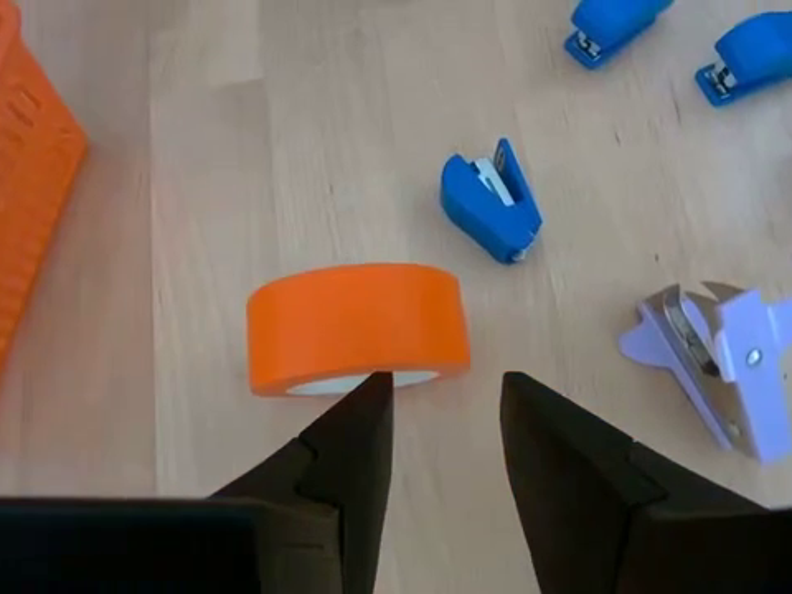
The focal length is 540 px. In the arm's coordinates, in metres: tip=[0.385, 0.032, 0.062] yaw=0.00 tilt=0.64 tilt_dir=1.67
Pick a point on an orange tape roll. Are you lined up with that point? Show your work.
Orange tape roll: at (357, 330)
Spot straight below the gripper: (443, 419)
Offset right in the picture: about -0.019 m
Offset up in the picture: about 0.016 m
Picture right, in the arm's axes = (cos(yaw), sin(yaw)) = (cos(0.00), sin(0.00)) = (1.000, 0.000)
Picture up, in the arm's axes = (-sin(yaw), cos(yaw)) = (0.000, 1.000)
Move = offset right * picture right + offset up * picture up = -0.019 * (1.000, 0.000) + 0.016 * (0.000, 1.000) = (-0.019, 0.016) m
Goal = tip + move = (0.385, 0.032) + (-0.019, 0.016) = (0.366, 0.048) m
Distance to move = sqrt((-0.019)^2 + 0.016^2) = 0.025 m
Lined up (within 0.02 m)? 0.025 >= 0.02, so no
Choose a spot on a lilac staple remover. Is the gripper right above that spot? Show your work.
Lilac staple remover: at (726, 350)
Spot straight below the gripper: (443, 419)
Offset right in the picture: about 0.073 m
Offset up in the picture: about 0.014 m
Picture right, in the arm's axes = (cos(yaw), sin(yaw)) = (cos(0.00), sin(0.00)) = (1.000, 0.000)
Picture up, in the arm's axes = (-sin(yaw), cos(yaw)) = (0.000, 1.000)
Move = offset right * picture right + offset up * picture up = 0.073 * (1.000, 0.000) + 0.014 * (0.000, 1.000) = (0.073, 0.014) m
Goal = tip + move = (0.385, 0.032) + (0.073, 0.014) = (0.458, 0.046) m
Distance to move = sqrt(0.073^2 + 0.014^2) = 0.074 m
Lined up (within 0.02 m)? 0.074 >= 0.02, so no
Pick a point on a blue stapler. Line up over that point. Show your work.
Blue stapler: at (492, 187)
Spot straight below the gripper: (443, 419)
Offset right in the picture: about 0.019 m
Offset up in the picture: about 0.074 m
Picture right, in the arm's axes = (cos(yaw), sin(yaw)) = (cos(0.00), sin(0.00)) = (1.000, 0.000)
Picture up, in the arm's axes = (-sin(yaw), cos(yaw)) = (0.000, 1.000)
Move = offset right * picture right + offset up * picture up = 0.019 * (1.000, 0.000) + 0.074 * (0.000, 1.000) = (0.019, 0.074) m
Goal = tip + move = (0.385, 0.032) + (0.019, 0.074) = (0.404, 0.106) m
Distance to move = sqrt(0.019^2 + 0.074^2) = 0.076 m
Lined up before moving (within 0.02 m)? 0.076 >= 0.02, so no
